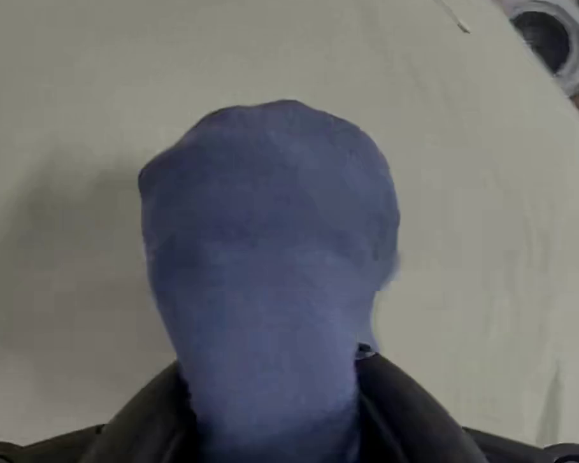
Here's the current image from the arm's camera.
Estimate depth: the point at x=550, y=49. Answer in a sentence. The camera is separated from the point at x=550, y=49 by 47.0 inches.
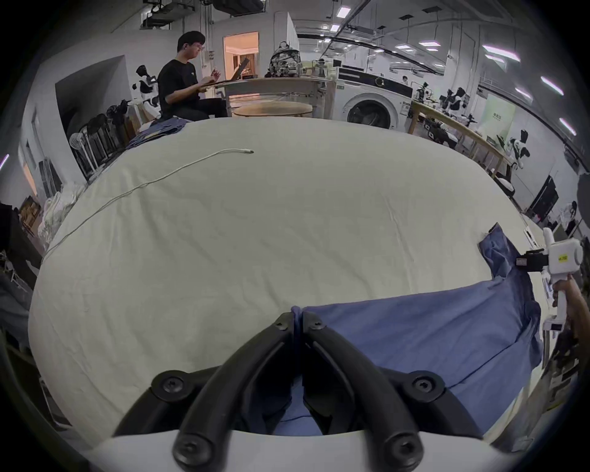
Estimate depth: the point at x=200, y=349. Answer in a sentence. The camera is separated from the point at x=200, y=349 by 5.7 inches.
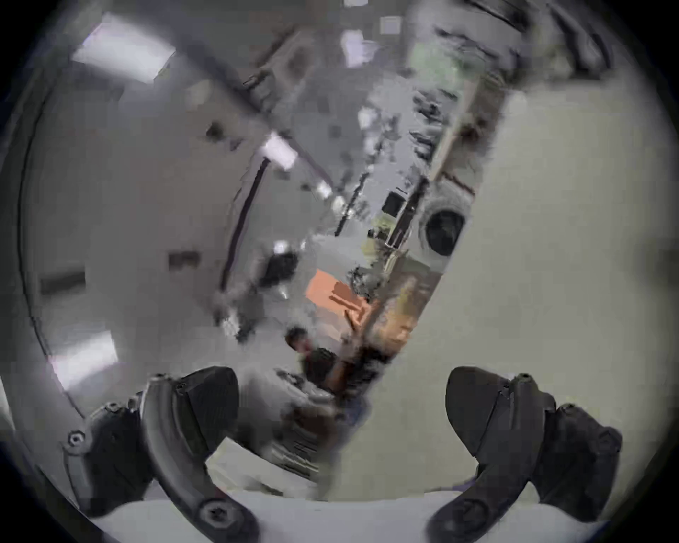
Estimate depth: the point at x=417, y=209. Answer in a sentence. The camera is separated from the point at x=417, y=209 by 51.1 inches.
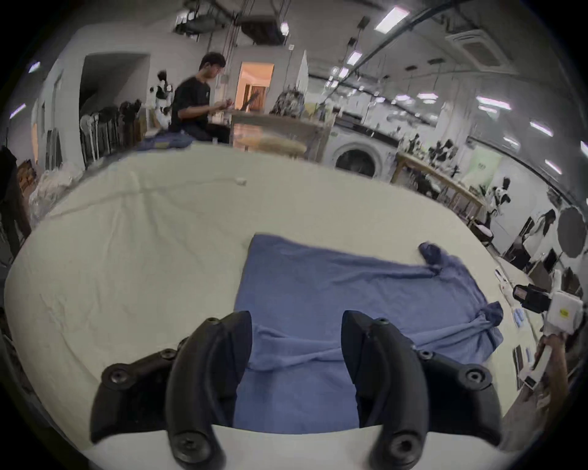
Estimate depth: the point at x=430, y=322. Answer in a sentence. The camera is separated from the point at x=430, y=322 by 9.8 inches.
